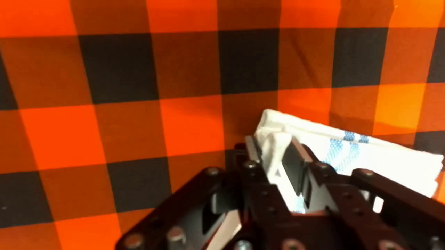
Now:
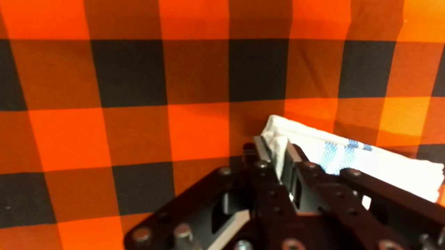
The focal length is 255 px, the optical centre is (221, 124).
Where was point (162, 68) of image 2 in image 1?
[152, 63]
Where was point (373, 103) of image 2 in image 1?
[367, 91]
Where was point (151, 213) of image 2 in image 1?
[147, 209]
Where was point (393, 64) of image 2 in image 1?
[386, 51]
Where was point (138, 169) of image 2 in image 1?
[133, 165]
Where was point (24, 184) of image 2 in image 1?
[19, 183]
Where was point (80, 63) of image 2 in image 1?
[69, 60]
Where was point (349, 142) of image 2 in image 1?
[345, 134]
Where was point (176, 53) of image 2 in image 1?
[166, 47]
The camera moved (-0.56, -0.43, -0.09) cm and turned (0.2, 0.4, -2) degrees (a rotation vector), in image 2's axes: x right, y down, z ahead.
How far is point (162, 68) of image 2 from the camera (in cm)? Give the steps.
Same point in image 1: (152, 63)
Lens distortion: small
Without the rotation = (152, 63) rotated by (-0.2, -0.4, 2) degrees = (152, 61)
Parallax in x = 152 − 162 = -10 px
Pixels from centre = 152 − 221 = -69 px
Depth = (focal length × move right − pixels from centre × move ahead) / parallax = (255 × (-0.56) − (-69) × (-0.09)) / (-10) = (-142.8 − 6.21) / (-10) = -149.01 / (-10) = 14.9 cm
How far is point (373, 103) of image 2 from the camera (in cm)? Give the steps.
Same point in image 1: (367, 91)
Lens distortion: small
Without the rotation = (367, 91) rotated by (-0.2, -0.4, 2) degrees = (366, 97)
Parallax in x = 366 − 373 = -7 px, too small to triangulate
Estimated depth ≈ 18.9 cm
